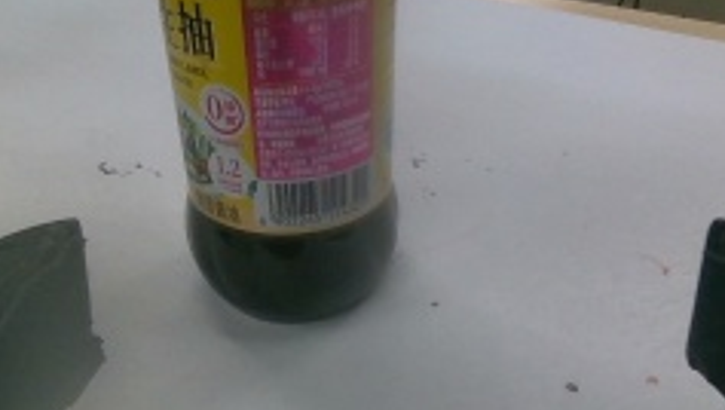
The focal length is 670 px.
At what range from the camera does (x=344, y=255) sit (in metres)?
0.186

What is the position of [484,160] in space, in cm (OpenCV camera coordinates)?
(5.1, -1.9, 28.1)

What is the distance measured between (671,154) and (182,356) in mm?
216

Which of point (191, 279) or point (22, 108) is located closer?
point (191, 279)

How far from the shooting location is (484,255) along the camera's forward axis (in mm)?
226

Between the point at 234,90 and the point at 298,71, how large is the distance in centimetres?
1.6

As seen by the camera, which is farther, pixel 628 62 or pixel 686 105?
pixel 628 62

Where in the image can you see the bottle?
[286,78]

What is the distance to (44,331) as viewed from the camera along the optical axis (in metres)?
0.071

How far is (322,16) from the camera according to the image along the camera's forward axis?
14.8 centimetres

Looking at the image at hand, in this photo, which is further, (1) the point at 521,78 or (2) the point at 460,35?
(2) the point at 460,35

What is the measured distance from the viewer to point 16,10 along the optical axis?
470mm

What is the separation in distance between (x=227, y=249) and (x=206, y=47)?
0.058 metres

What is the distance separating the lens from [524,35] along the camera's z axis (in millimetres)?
410

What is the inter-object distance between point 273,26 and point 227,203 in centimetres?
5.1

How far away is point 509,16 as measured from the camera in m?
0.440

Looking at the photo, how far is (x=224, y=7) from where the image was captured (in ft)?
0.476

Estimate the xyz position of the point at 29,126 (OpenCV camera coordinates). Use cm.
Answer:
(-15.9, -3.7, 30.8)
